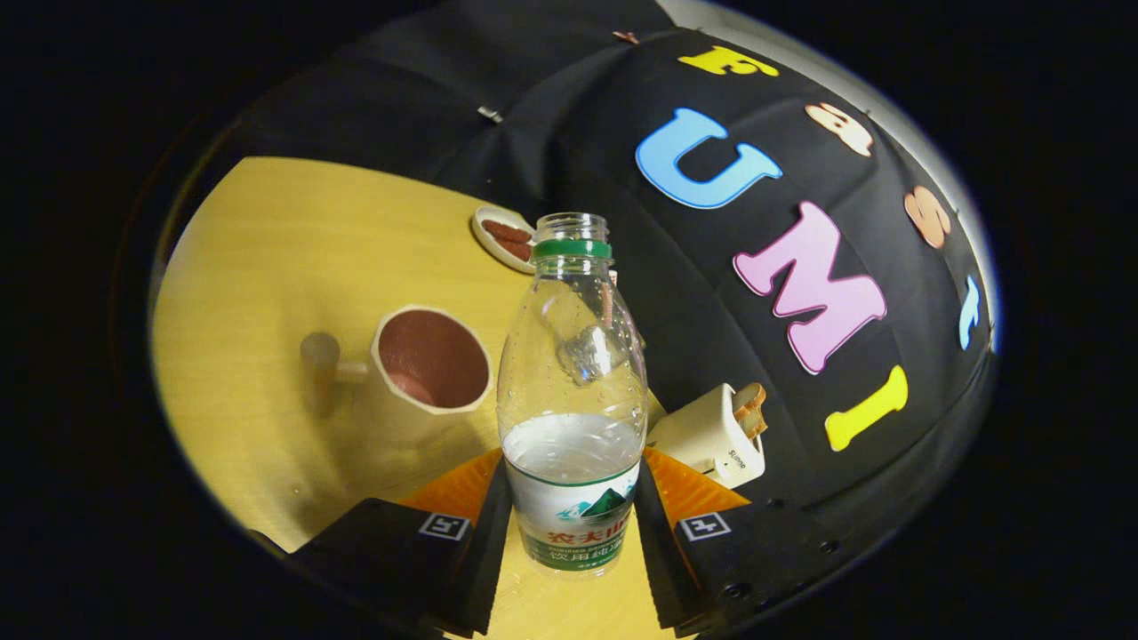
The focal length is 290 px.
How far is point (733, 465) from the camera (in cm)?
25.8
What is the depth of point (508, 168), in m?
0.759
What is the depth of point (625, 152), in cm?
60.8
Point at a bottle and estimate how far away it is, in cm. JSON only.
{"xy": [571, 372], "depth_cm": 9.8}
